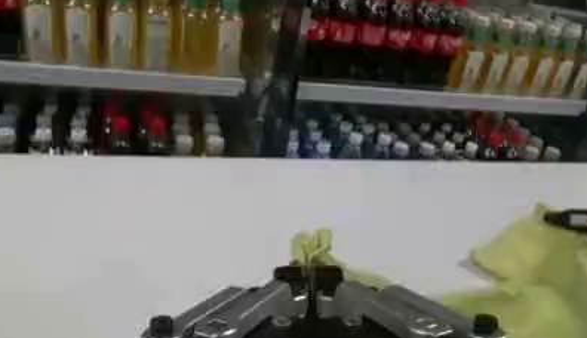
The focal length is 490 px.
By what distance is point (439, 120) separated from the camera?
4.827 feet

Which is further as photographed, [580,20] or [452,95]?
[580,20]

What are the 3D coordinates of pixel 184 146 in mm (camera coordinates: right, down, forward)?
(-243, -52, 1081)

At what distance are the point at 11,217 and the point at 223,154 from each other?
770 millimetres

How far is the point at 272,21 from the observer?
92.9 cm

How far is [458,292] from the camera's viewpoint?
0.409m

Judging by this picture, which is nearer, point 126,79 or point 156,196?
point 156,196

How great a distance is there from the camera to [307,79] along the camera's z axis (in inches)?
43.63

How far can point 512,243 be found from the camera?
488 mm

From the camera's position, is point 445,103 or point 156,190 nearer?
point 156,190

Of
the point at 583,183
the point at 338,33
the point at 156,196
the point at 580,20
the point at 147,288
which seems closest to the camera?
the point at 147,288

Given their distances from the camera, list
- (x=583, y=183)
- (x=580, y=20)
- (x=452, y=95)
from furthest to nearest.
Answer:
(x=580, y=20) > (x=452, y=95) > (x=583, y=183)

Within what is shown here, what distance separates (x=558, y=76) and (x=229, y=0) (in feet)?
3.009

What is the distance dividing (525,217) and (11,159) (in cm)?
54.7

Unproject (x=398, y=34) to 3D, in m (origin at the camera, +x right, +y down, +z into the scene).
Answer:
(0.242, -0.313, 1.137)

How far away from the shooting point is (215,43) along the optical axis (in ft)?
3.345

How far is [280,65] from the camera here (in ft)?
3.178

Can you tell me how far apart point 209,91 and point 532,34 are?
835 mm

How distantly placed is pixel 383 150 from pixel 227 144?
0.394 metres

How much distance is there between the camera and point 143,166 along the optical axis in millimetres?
503

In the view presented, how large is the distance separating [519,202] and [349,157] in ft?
2.161

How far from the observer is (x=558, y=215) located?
0.490 m

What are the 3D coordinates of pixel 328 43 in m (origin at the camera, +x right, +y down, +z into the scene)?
(0.078, -0.283, 1.099)
